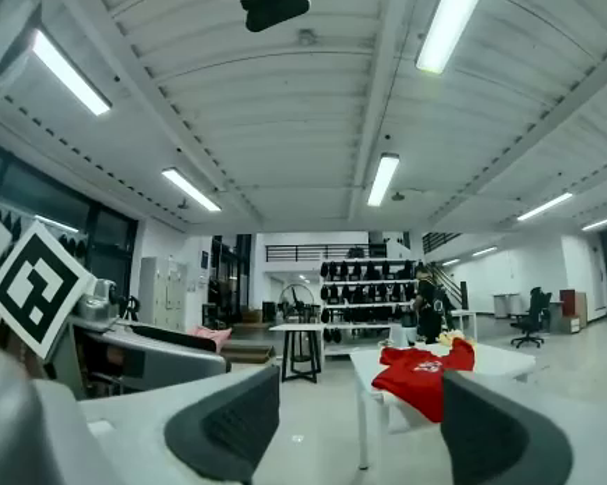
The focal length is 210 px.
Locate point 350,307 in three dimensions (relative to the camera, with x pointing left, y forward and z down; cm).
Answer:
(-82.6, 358.8, 116.4)

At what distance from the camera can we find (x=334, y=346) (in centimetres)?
376.5

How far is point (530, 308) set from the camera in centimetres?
230.6

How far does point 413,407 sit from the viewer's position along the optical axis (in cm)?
50.3

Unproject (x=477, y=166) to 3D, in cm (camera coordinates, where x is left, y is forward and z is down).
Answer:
(-239.6, 231.0, -118.4)

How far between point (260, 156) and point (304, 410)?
9.932 ft

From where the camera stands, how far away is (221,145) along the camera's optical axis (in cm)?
254.5

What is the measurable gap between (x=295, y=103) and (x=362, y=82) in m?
0.657

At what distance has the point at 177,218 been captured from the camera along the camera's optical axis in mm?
4604

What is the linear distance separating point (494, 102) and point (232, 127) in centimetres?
272.7

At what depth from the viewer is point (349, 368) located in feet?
9.628

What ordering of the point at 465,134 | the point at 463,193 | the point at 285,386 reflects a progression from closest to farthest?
the point at 465,134, the point at 285,386, the point at 463,193

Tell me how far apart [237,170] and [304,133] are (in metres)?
1.232

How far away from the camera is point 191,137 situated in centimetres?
232.4

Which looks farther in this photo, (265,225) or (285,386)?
(265,225)

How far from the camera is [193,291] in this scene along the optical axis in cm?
458.6

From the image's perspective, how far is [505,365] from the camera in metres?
0.521

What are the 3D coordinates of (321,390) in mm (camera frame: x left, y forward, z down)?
(-150, 2214, 1806)

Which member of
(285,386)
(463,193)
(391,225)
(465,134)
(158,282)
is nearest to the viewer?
(465,134)

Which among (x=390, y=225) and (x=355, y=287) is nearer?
(x=355, y=287)

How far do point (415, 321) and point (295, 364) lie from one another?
2.178m

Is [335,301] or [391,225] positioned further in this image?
[391,225]

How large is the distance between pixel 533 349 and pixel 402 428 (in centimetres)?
401.1
